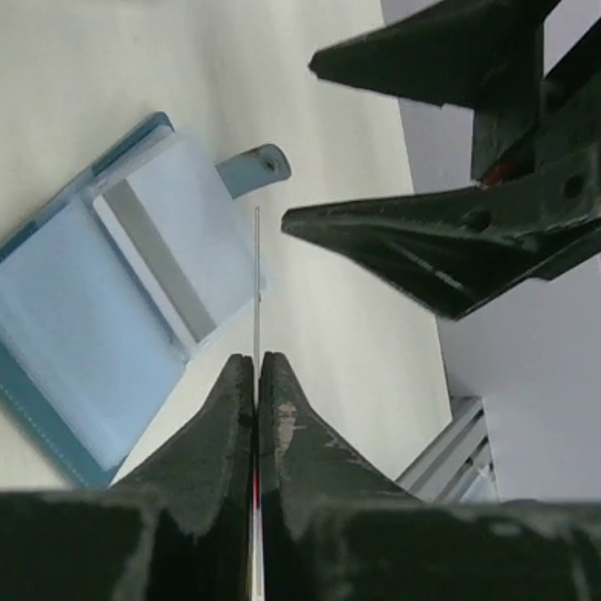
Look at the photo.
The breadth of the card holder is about 9.8 cm.
